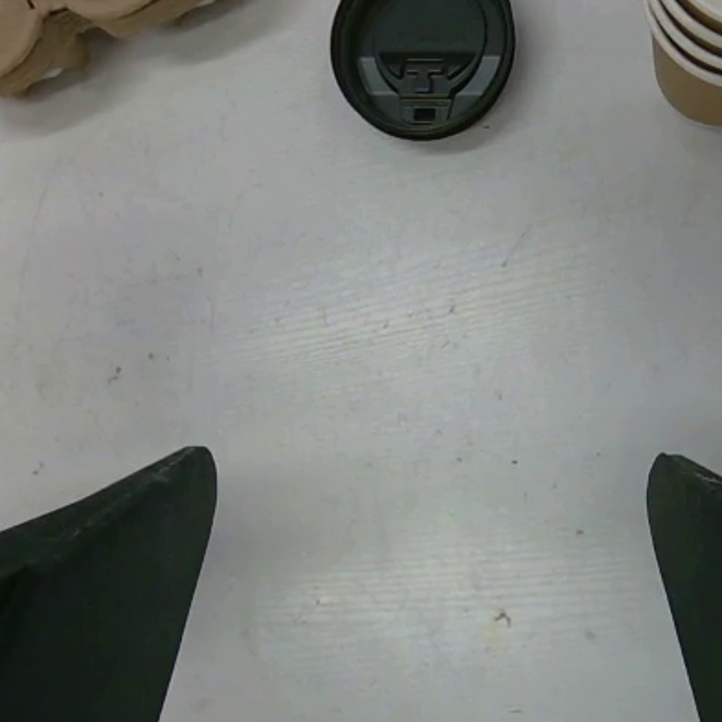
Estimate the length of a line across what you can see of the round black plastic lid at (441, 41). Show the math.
True size ≈ 9.2 cm
Edges: (331, 41), (515, 41)
Apparent size = 515 - 331 = 184 px
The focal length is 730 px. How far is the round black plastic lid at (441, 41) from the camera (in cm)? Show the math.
Distance = focal length × true size / apparent size = 730 × 9.2 / 184 = 36.5 cm
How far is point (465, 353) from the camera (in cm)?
38.2
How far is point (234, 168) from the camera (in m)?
0.408
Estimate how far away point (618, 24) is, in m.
0.362
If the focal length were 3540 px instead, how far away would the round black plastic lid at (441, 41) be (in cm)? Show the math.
Distance = focal length × true size / apparent size = 3540 × 9.2 / 184 = 177.0 cm
